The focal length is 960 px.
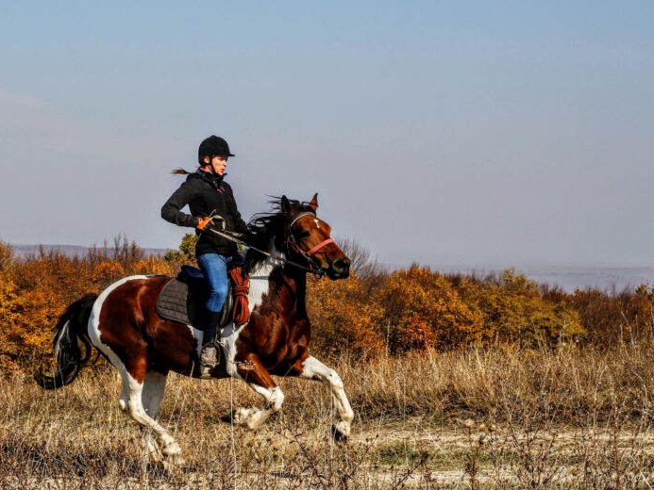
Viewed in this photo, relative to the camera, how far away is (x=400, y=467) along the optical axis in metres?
8.44

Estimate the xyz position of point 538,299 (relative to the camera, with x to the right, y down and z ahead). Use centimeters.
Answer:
(734, 188, 3337)

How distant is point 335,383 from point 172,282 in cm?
200

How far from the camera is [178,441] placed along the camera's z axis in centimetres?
944

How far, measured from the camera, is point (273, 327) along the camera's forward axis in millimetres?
8800

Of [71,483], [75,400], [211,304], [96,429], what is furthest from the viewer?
[75,400]

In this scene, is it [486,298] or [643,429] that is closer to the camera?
[643,429]

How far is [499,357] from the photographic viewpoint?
14291mm

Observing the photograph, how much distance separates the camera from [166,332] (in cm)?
931

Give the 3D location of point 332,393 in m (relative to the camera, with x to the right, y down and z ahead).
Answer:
(0.05, 1.33, 8.59)

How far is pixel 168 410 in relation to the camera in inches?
489

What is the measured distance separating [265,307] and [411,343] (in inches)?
831

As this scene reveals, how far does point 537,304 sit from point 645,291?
57.6ft

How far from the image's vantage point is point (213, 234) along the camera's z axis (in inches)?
354

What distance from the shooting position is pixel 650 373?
12.0 metres

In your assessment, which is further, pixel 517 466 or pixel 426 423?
pixel 426 423

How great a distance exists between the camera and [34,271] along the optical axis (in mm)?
29017

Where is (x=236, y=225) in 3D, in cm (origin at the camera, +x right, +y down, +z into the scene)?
(-89, -19, 946)

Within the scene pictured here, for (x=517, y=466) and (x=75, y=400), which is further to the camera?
(x=75, y=400)

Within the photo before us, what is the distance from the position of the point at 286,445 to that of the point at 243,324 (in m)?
1.17

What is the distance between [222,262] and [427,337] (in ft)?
68.9

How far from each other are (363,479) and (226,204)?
3545 millimetres

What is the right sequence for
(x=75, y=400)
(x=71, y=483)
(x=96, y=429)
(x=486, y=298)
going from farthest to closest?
(x=486, y=298) → (x=75, y=400) → (x=96, y=429) → (x=71, y=483)
